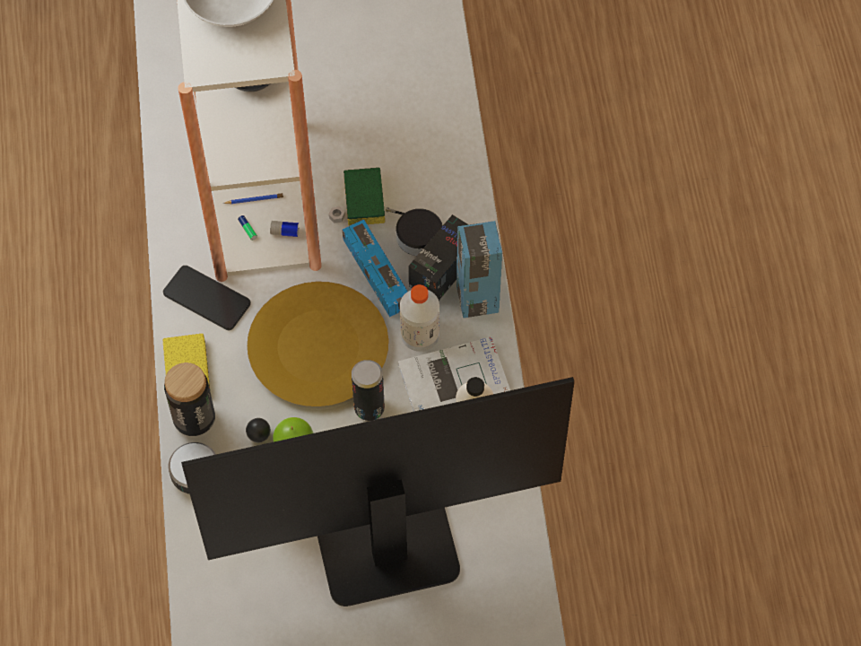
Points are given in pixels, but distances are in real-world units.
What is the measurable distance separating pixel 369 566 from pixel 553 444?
413 mm

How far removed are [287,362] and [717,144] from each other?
142.7cm

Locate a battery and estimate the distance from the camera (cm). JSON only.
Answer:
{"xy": [247, 227], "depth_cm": 353.2}

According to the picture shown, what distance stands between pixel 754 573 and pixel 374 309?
3.379ft

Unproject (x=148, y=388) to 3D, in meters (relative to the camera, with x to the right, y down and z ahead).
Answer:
(-0.598, 0.138, 4.133)

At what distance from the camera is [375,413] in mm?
3351

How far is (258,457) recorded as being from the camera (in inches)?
111.47

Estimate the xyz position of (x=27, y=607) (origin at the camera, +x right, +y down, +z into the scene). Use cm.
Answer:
(-80.6, 57.0, 389.7)

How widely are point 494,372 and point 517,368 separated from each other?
4.6 cm

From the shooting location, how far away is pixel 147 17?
3.80 metres

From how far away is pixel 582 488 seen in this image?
4.02m

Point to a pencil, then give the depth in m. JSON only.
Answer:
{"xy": [255, 198], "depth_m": 3.569}

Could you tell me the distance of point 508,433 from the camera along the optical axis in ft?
9.74

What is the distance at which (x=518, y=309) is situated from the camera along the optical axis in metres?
4.22

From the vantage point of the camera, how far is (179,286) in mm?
3497

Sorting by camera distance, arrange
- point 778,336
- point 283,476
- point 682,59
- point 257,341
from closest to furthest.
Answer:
point 283,476 → point 257,341 → point 778,336 → point 682,59

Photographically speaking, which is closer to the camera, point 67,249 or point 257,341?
point 257,341

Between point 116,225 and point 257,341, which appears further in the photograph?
point 116,225

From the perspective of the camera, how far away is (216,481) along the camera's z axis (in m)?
2.87
